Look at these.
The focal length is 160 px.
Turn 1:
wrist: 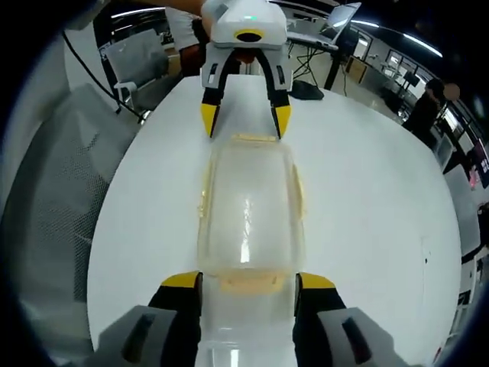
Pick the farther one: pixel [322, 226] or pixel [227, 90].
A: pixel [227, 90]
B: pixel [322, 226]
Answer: A: pixel [227, 90]
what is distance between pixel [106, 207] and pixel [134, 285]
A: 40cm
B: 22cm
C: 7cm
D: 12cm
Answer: D: 12cm
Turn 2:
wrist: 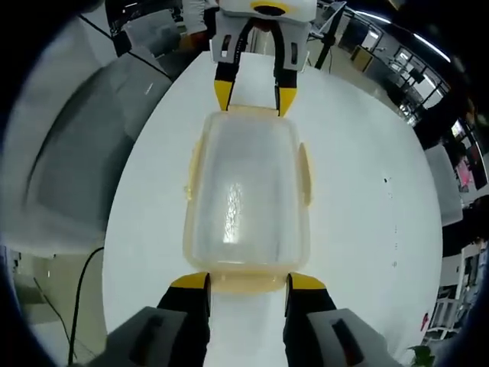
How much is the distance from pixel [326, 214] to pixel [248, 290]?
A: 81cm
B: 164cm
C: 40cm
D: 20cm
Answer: D: 20cm
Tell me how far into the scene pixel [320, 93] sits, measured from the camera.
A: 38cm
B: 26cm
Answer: A: 38cm
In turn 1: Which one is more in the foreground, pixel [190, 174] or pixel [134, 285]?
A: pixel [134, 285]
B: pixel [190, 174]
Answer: A: pixel [134, 285]
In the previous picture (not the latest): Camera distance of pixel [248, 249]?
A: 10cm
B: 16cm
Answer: B: 16cm
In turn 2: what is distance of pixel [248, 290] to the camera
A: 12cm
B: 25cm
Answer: A: 12cm
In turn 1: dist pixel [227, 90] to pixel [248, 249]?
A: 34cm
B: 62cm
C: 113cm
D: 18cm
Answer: A: 34cm
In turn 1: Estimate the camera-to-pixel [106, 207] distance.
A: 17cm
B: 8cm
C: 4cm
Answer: A: 17cm
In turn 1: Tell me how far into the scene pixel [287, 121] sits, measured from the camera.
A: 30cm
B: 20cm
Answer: B: 20cm
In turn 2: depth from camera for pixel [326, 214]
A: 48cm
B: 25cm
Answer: B: 25cm
